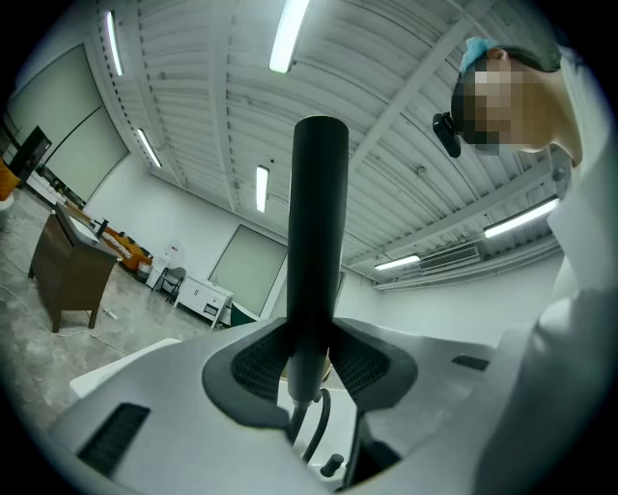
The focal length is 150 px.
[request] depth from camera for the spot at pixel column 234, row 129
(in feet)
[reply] 5.6 ft.
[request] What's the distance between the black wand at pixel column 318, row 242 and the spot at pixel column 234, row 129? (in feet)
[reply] My estimate is 8.7 ft.
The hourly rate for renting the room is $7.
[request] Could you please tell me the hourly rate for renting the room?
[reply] The hourly rate for renting the room is $7.
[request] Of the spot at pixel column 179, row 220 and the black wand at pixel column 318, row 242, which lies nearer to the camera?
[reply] That would be the black wand at pixel column 318, row 242.
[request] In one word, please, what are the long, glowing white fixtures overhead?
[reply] Lights
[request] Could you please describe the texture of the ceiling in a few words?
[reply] Ridged, with parallel lines
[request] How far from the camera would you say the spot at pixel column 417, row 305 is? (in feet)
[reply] About 10.4 ft.
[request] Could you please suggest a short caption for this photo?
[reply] Fisheye view of a workspace
